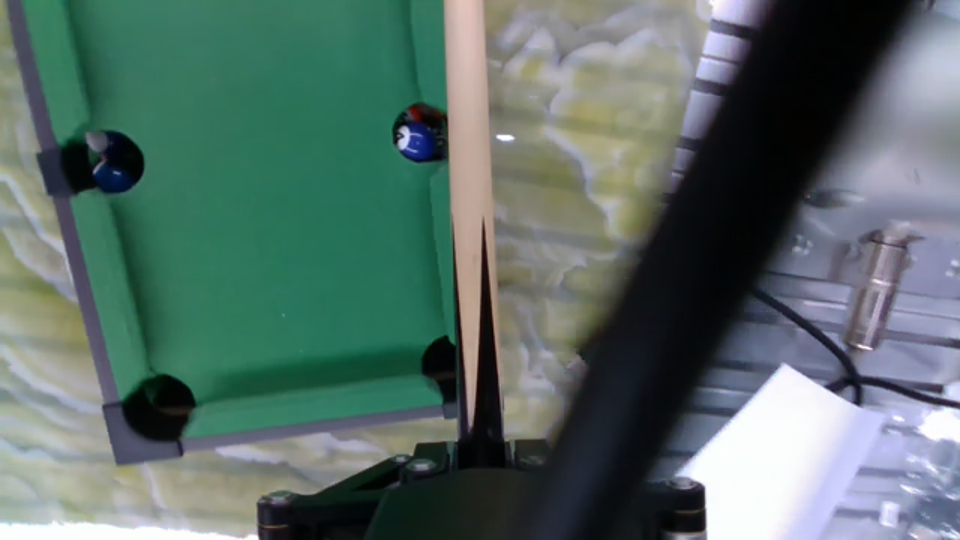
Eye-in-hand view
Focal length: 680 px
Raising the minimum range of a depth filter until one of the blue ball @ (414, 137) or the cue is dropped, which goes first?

the cue

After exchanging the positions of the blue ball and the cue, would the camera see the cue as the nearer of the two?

no

